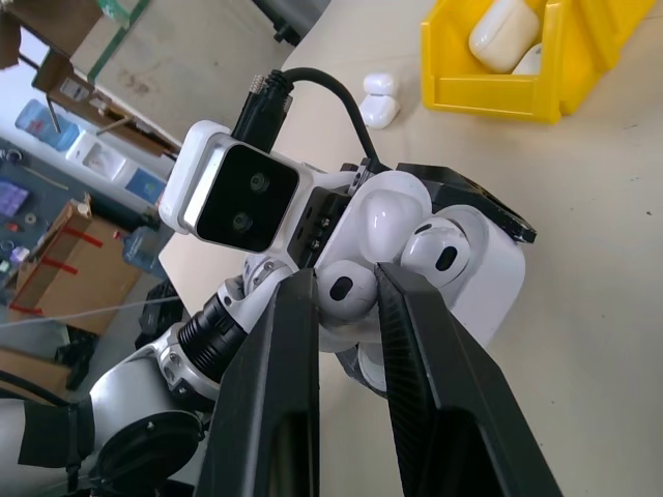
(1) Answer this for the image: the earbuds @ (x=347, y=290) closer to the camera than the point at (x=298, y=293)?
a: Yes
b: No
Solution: b: No
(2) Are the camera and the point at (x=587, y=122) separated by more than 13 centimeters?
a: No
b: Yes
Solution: b: Yes
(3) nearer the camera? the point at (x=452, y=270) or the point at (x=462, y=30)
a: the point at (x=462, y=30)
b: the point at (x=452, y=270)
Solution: b: the point at (x=452, y=270)
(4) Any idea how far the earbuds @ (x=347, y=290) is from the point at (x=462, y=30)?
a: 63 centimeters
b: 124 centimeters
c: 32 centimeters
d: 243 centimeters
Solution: c: 32 centimeters
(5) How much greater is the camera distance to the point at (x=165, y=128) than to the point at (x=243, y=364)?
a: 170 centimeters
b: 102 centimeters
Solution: b: 102 centimeters
